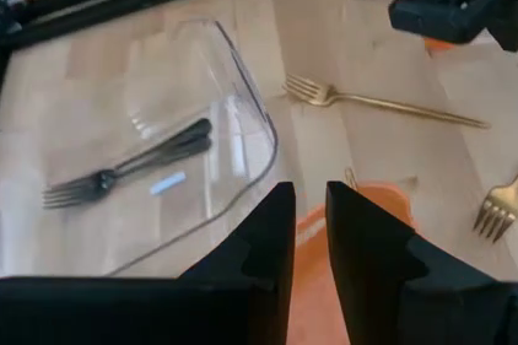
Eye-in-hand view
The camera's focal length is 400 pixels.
With the camera held level facing north, which way from centre lies the slim gold utensil at pixel (503, 203), east or west?
A) east B) west
Answer: A) east
Looking at this photo directly, which side of the picture is the slim gold utensil at pixel (503, 203) on, right or left?
A) left B) right
Answer: B) right
